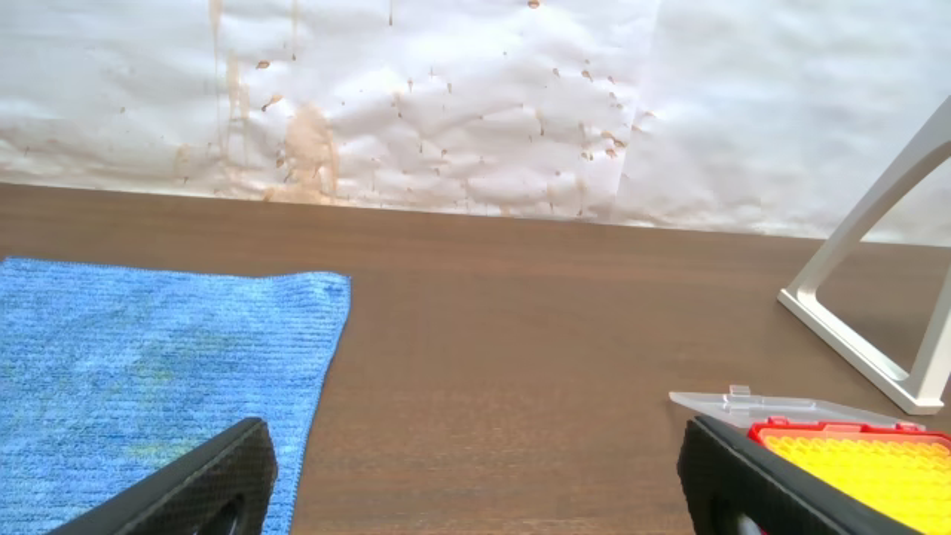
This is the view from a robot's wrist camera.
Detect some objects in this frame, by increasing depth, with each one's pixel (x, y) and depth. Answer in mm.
- red yellow plastic box: [902, 471], 255 mm
- blue towel: [109, 376], 319 mm
- white plastic stand: [919, 390], 375 mm

